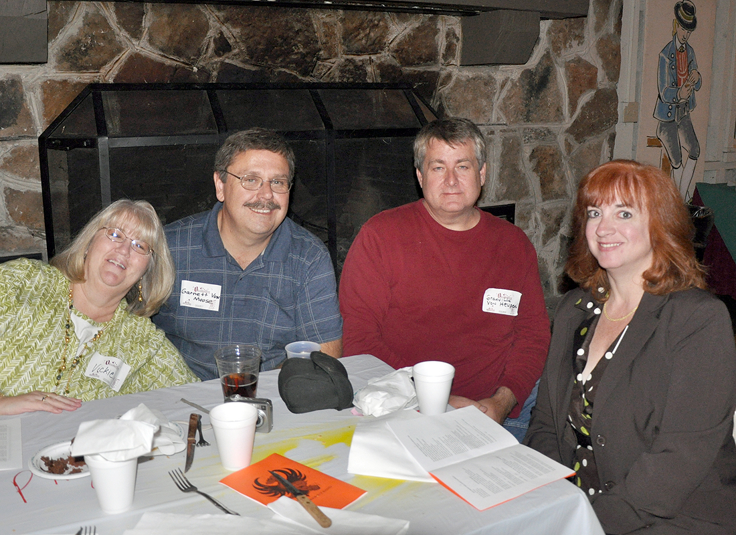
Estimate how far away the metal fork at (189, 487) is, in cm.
104.6
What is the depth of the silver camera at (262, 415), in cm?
124.5
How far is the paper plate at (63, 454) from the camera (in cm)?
110.0
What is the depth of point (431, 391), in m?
1.30
